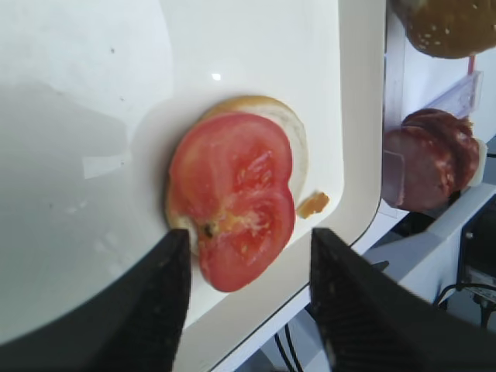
[request] Measure the width of the tomato slice from the image. Give it in m. Use a full sentence.
[reply] To grasp the tomato slice, the gripper must open about 0.059 m.
[request] dist the small orange crumb seen at (313, 204) to the tomato slice seen at (232, 198), in m? Use a full sentence.
[reply] The Euclidean distance from the small orange crumb to the tomato slice measures 0.099 m.
[request] Which is closer: the tomato slice, the small orange crumb? Use a full sentence.
[reply] From the camera's viewpoint, the closer of the tomato slice and the small orange crumb is the tomato slice.
